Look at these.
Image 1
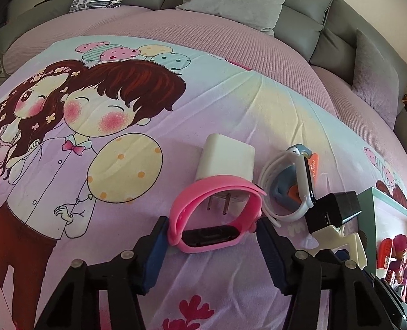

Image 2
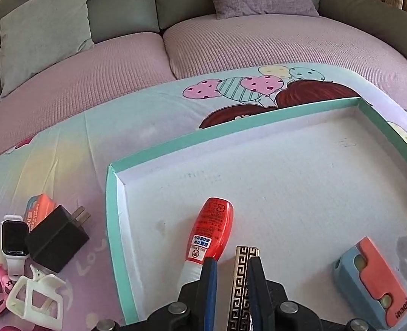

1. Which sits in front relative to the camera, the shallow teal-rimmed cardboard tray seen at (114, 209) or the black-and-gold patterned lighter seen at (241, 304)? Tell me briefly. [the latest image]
the black-and-gold patterned lighter
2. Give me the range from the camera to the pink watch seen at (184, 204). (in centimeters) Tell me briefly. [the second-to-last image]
About 9.7 cm.
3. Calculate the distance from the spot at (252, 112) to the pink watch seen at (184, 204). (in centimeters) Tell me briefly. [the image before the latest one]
That's roughly 15.4 cm.
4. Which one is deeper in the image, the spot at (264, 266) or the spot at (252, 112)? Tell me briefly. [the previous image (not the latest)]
The spot at (252, 112) lies farther out.
